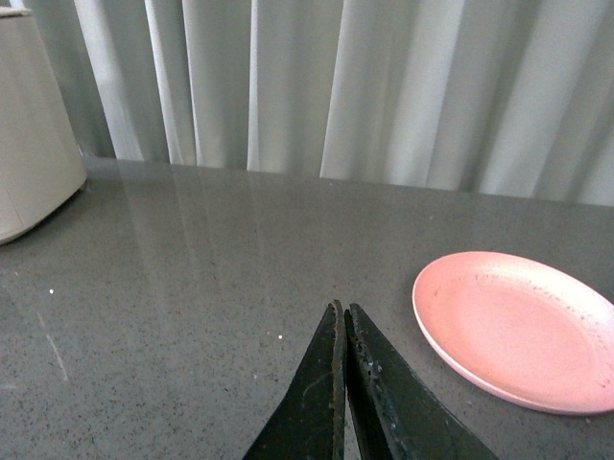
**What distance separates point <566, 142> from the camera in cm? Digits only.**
64.4

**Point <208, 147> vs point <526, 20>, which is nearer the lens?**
point <526, 20>

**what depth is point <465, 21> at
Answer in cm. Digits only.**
56.4

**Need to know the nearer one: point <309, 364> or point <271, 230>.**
point <309, 364>

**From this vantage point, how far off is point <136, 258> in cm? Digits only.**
52.6

